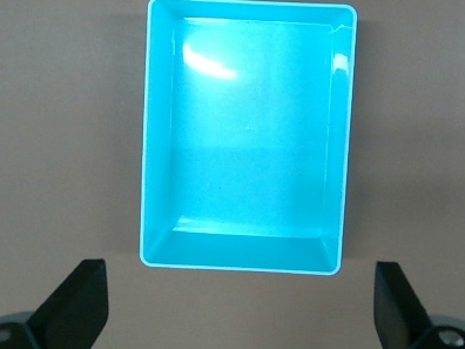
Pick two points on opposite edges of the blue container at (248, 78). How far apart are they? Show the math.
Physical size ≈ 32.5 cm
Edge pixels: (240, 269), (253, 1)
Size in pixels = √((253 − 240)² + (269 − 1)²) = 268 px
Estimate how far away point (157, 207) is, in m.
0.587
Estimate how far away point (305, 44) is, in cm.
62.8
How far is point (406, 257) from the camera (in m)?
0.649
